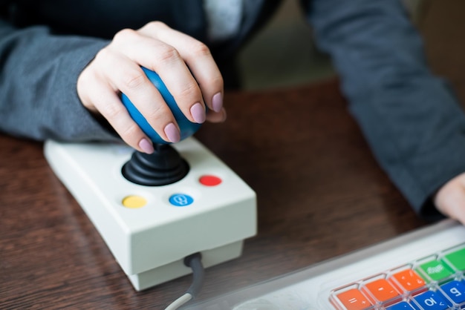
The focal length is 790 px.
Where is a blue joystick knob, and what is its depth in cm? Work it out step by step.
Location: (172, 105)
Opposite edges: (123, 93), (188, 136)
Size in the image = sqrt((188 - 123)^2 + (136 - 93)^2) = 78 px
Physical size: about 5.8 cm
Depth = focal length * physical size / size in the image = 790 * 5.8 / 78 = 58.7 cm
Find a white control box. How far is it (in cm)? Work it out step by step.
Location: (159, 208)
Opposite edges: (49, 164), (252, 235)
Size in the image = sqrt((252 - 49)^2 + (235 - 164)^2) = 215 px
Physical size: about 16.2 cm
Depth = focal length * physical size / size in the image = 790 * 16.2 / 215 = 59.5 cm
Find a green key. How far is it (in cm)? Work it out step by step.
Location: (436, 270)
Opposite edges: (420, 265), (452, 274)
Size in the image = sqrt((452 - 420)^2 + (274 - 265)^2) = 33 px
Physical size: about 2.4 cm
Depth = focal length * physical size / size in the image = 790 * 2.4 / 33 = 57.5 cm
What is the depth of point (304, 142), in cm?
79.3
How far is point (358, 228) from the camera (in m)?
0.667
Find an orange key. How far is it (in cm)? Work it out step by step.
Location: (382, 289)
Opposite edges: (365, 284), (398, 295)
Size in the image = sqrt((398 - 365)^2 + (295 - 284)^2) = 35 px
Physical size: about 2.5 cm
Depth = focal length * physical size / size in the image = 790 * 2.5 / 35 = 56.4 cm
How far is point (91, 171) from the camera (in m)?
0.626
